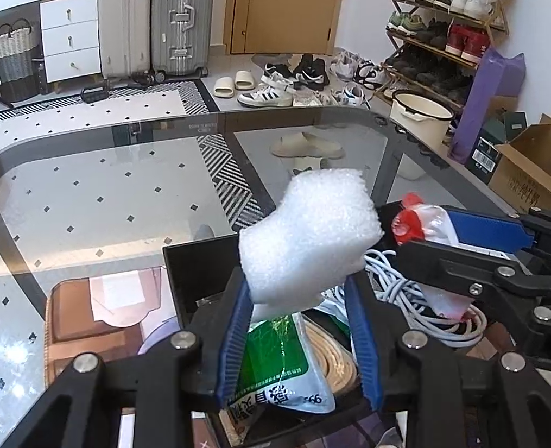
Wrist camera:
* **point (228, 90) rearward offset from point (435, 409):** 1.6 metres
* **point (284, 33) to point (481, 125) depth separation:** 1.1 metres
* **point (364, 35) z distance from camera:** 2.1 metres
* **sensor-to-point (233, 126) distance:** 0.5 metres
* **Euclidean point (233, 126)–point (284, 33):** 2.2 metres
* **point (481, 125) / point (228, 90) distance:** 1.3 metres
